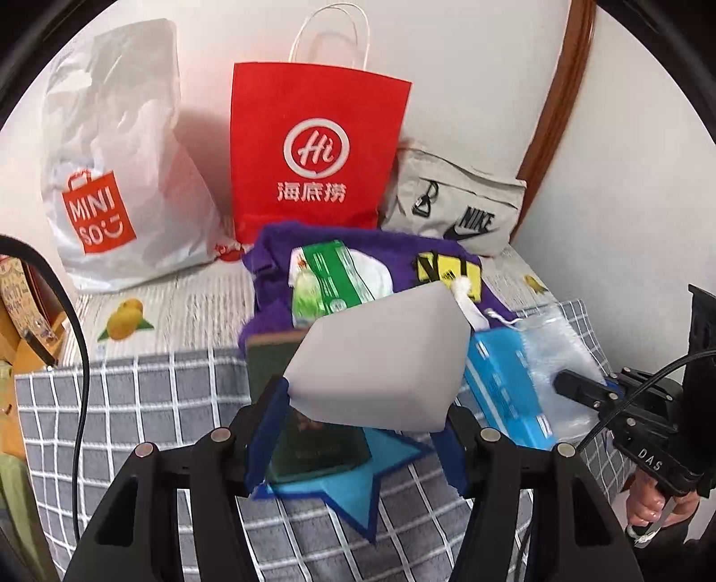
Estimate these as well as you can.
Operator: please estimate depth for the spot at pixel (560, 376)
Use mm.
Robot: 148
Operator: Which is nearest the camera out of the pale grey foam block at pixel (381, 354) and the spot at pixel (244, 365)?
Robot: pale grey foam block at pixel (381, 354)
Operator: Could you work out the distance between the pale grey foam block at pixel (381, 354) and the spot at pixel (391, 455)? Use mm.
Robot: 192
